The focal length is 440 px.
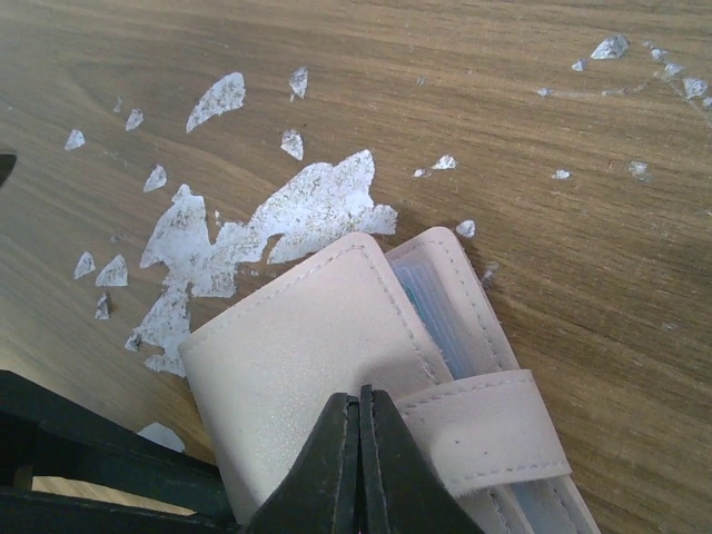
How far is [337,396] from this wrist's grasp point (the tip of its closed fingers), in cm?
1.0

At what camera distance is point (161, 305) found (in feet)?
0.485

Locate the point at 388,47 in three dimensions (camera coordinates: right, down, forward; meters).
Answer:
(0.009, -0.062, 0.121)

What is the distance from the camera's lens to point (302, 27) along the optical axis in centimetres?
13.3

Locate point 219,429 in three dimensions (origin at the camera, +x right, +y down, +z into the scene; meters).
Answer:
(-0.035, 0.041, 0.109)

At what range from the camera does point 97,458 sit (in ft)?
0.346

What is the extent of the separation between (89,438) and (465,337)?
0.308 ft

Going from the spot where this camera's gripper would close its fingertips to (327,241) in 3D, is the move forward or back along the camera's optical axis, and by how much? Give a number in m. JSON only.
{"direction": "forward", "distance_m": 0.028}

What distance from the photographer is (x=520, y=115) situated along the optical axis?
0.345 feet

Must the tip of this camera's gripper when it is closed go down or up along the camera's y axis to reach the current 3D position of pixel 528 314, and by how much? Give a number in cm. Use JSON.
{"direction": "up", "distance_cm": 2.2}

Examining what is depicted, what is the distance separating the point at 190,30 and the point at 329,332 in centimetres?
12.4

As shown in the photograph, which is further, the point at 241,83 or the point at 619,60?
the point at 241,83

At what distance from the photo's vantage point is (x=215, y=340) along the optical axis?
0.355 feet

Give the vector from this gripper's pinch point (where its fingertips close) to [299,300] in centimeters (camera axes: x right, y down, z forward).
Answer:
(-1.4, -2.5, 0.6)

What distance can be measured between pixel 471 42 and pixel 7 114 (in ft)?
0.679

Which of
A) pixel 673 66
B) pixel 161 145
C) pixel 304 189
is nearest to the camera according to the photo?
pixel 673 66

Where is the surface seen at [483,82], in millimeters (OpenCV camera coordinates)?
(32, -47, 109)

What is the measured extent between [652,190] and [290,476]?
0.301 feet

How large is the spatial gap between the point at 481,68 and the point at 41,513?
0.134 m

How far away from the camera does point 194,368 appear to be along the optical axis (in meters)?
0.112

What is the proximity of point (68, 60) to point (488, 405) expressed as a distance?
0.209 meters

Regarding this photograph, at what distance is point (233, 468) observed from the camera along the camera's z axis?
0.357 ft

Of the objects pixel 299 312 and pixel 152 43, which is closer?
pixel 299 312

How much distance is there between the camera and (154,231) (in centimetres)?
15.2

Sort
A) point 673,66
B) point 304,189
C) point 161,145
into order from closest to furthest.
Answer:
point 673,66
point 304,189
point 161,145

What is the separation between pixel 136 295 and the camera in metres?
0.153
